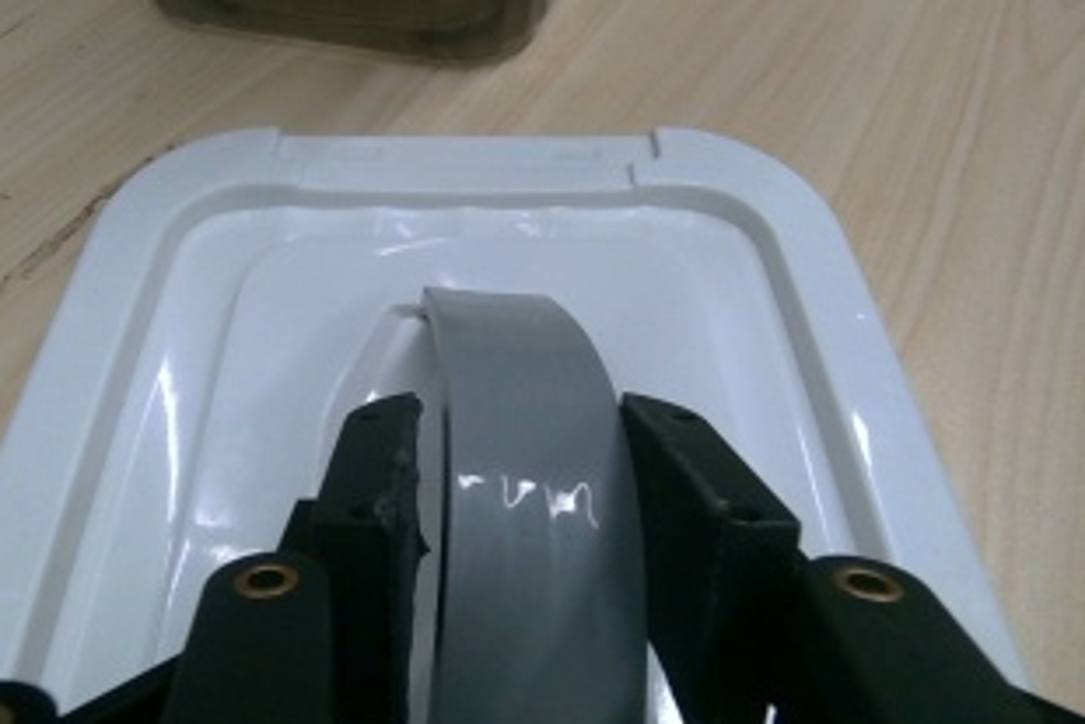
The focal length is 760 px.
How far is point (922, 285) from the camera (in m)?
0.17
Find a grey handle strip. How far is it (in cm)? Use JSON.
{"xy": [540, 634], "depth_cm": 7.8}
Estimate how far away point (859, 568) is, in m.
0.07
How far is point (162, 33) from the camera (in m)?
0.23
